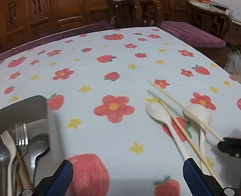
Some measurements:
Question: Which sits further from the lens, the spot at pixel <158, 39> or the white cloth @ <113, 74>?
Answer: the spot at pixel <158, 39>

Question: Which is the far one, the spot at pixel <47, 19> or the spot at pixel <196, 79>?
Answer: The spot at pixel <47, 19>, by depth.

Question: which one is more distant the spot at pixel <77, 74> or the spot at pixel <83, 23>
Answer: That's the spot at pixel <83, 23>.

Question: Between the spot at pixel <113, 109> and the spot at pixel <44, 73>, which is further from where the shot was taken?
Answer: The spot at pixel <44, 73> is the more distant one.

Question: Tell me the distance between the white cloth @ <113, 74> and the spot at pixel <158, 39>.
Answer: roughly 30.8 cm

